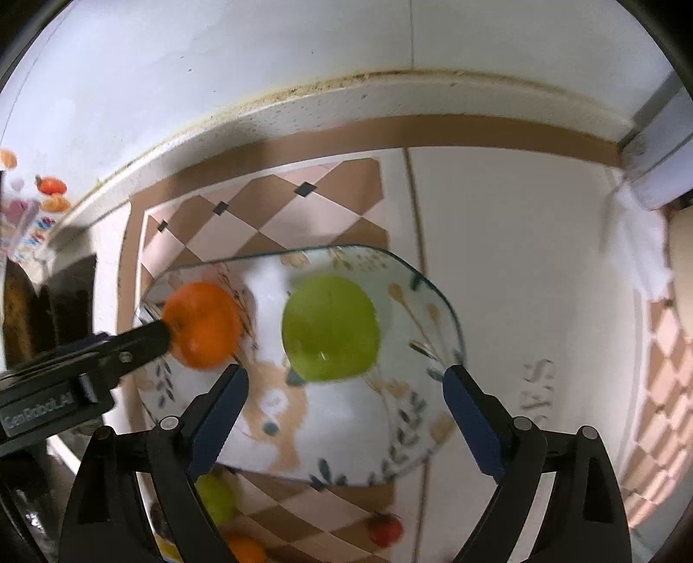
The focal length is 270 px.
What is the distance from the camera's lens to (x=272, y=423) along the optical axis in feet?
0.592

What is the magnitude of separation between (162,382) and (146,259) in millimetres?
134

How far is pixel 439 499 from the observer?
0.158 m

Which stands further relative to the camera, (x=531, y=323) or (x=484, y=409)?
(x=531, y=323)

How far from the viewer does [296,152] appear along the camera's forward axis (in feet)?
0.683

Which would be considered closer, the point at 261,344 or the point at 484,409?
the point at 484,409

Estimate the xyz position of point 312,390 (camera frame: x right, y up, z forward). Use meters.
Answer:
(-0.022, -0.067, 0.178)

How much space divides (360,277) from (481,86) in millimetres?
185

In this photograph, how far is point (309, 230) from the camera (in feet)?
0.649

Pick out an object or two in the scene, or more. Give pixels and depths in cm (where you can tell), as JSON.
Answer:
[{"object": "green apple", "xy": [331, 328]}, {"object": "orange", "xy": [203, 331], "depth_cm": 15.1}, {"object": "white cloth", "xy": [641, 251]}]

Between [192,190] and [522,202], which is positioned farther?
[192,190]

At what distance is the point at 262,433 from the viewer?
7.09 inches

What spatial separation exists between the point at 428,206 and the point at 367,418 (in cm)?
15.7

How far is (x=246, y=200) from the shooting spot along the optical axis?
212 millimetres

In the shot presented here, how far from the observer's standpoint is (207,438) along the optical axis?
0.070 m

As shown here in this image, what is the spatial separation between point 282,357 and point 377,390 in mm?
71

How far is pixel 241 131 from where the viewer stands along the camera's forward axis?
196 mm

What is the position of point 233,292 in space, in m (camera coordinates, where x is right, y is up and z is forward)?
(-0.084, 0.001, 0.191)
